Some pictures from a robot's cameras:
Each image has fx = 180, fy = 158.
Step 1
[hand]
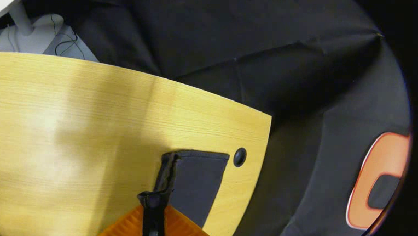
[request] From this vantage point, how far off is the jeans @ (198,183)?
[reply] 354 mm
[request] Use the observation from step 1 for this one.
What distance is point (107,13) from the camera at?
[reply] 614 mm
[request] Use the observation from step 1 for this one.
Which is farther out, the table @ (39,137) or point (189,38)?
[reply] Point (189,38)
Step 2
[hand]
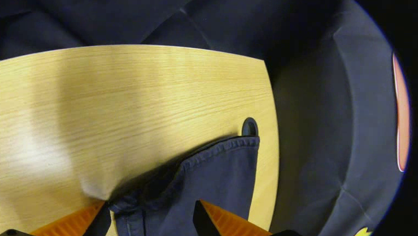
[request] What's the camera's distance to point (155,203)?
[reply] 146 mm
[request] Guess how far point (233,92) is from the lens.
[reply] 277 mm
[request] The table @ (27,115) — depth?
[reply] 83 mm
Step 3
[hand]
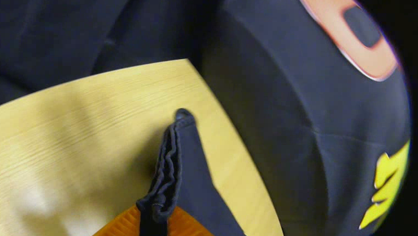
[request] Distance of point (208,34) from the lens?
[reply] 354 mm
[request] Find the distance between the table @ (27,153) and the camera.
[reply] 115 mm
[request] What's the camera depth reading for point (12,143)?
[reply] 102 mm
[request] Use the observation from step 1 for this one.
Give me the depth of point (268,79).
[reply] 593 mm
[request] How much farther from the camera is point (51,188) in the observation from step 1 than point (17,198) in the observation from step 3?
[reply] 93 mm
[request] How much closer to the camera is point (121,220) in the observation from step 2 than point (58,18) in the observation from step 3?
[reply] 161 mm
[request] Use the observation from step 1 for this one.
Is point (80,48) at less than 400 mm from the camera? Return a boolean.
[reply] False
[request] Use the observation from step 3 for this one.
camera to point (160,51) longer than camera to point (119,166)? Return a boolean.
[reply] True
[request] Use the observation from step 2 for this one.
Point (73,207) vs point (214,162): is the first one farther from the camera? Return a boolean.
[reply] False
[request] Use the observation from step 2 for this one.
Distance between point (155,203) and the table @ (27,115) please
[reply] 151 mm
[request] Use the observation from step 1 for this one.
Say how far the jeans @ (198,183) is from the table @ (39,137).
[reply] 325 mm
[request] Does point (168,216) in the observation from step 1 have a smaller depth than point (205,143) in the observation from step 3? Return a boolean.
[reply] True
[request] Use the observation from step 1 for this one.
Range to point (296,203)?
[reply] 376 mm
